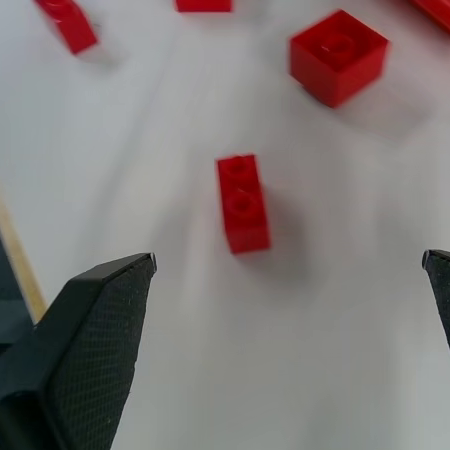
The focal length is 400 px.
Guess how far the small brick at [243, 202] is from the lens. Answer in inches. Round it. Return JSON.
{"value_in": 6}

